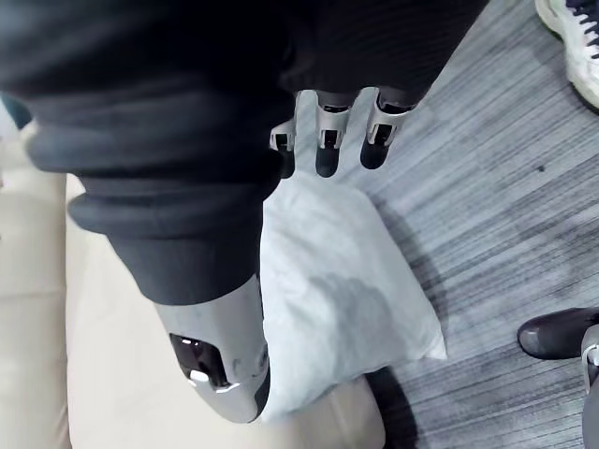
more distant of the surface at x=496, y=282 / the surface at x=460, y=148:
the surface at x=460, y=148
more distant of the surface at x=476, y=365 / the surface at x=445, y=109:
the surface at x=445, y=109
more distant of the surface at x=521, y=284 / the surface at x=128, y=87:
the surface at x=521, y=284
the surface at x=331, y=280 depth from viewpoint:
0.405 m
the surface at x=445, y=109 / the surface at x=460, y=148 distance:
0.103 m
